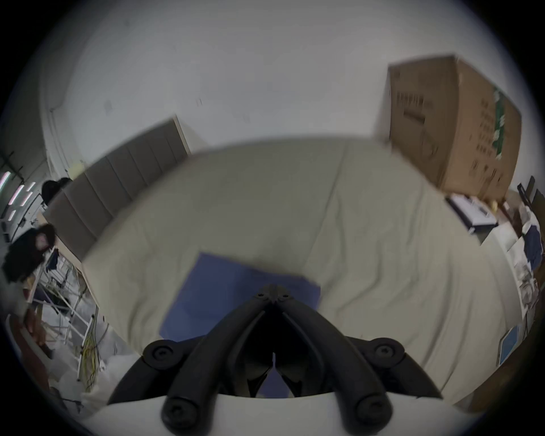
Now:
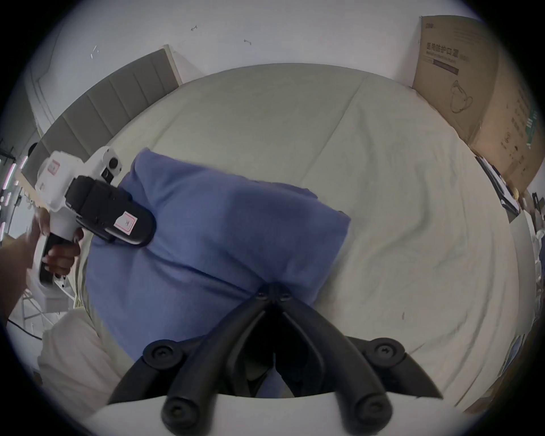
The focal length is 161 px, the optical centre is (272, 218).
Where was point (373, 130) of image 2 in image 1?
[350, 217]
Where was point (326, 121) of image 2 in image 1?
[317, 217]
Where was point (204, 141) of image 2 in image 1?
[237, 237]
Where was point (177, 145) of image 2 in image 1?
[216, 237]
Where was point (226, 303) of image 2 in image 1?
hidden
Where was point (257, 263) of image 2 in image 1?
hidden
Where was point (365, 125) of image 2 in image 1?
[344, 214]
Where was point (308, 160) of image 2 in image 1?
[306, 254]
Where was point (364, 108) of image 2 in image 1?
[345, 192]
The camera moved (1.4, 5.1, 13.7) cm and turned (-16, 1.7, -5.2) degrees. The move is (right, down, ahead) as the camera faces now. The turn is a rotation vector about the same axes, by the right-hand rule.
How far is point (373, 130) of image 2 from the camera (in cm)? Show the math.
Match in image 1: (350, 217)
Lens distortion: too large to triangulate
Estimated depth ~ 18.5 cm
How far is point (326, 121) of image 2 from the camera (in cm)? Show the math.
Match in image 1: (317, 217)
Lens distortion: too large to triangulate
Estimated depth ~ 20.0 cm
